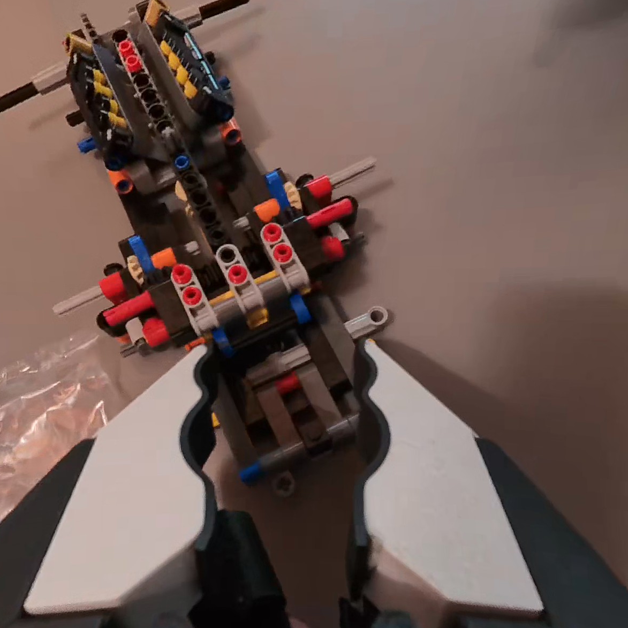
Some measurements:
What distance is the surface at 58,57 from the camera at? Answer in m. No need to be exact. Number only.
0.23
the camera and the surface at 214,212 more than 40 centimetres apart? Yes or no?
No.
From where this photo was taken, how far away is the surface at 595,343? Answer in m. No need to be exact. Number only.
0.16
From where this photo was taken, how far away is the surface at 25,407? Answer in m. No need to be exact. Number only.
0.16
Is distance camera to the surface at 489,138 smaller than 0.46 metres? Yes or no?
Yes.
